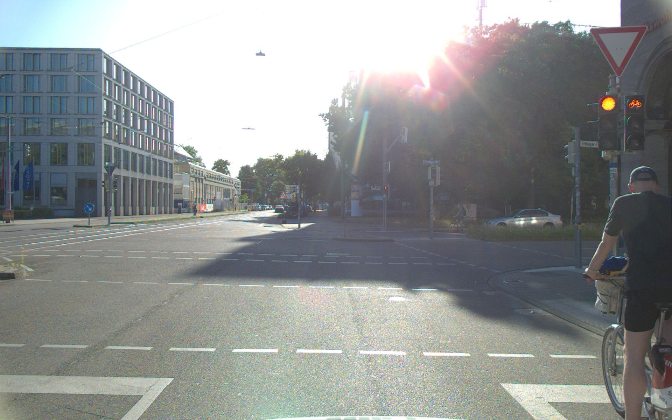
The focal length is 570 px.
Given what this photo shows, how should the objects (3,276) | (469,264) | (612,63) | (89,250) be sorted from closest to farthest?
(612,63)
(3,276)
(469,264)
(89,250)

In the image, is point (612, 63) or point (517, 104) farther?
point (517, 104)

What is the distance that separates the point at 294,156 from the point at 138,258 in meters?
63.6

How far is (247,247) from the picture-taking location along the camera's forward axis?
68.3 feet

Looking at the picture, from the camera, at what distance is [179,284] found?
36.8 feet

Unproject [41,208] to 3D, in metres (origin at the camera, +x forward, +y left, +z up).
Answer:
(72.71, 38.65, -0.23)

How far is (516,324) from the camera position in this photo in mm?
7970

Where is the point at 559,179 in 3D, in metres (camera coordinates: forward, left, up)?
(41.80, -16.14, 1.91)

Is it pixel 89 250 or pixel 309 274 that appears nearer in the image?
pixel 309 274

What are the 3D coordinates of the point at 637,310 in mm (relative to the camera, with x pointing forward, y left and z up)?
(3664, -1919, -643)

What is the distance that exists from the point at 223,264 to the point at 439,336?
29.7 feet

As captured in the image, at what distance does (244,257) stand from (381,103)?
3175 cm

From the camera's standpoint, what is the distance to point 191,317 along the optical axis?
804 cm

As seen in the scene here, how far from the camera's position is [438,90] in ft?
144

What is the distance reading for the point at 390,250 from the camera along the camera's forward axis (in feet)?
66.2

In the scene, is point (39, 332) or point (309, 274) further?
point (309, 274)

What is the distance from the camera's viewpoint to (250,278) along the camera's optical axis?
40.8 feet

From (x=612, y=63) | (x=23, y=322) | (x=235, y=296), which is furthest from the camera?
(x=235, y=296)

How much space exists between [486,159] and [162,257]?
30.9 metres

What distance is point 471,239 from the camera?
24793 mm

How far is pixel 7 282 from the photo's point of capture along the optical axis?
10815 millimetres

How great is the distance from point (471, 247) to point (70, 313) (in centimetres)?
1574

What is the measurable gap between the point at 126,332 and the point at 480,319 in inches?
193
